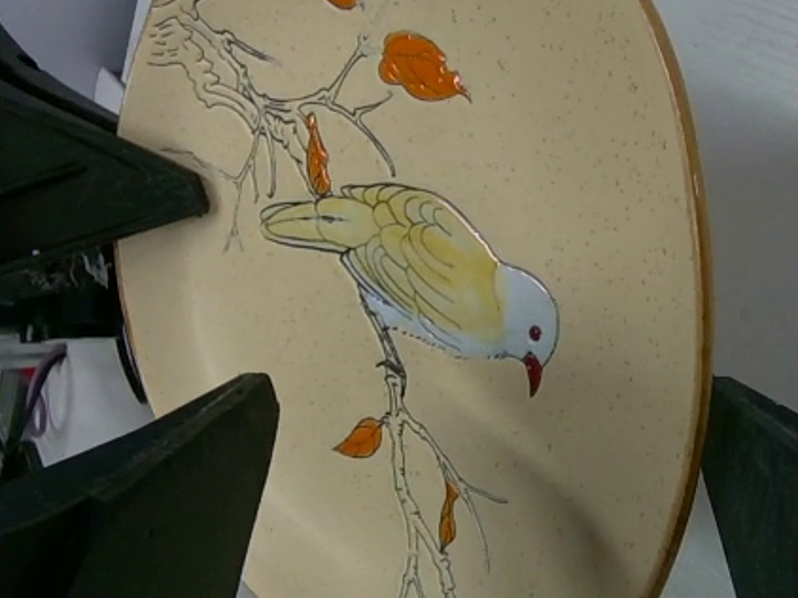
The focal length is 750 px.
The plate at (432,212) left of the gripper? True or false? -> True.
How much reach is still needed along the approach axis to get level with the plate at (432,212) in inches? -> Looks like 1.6 inches.
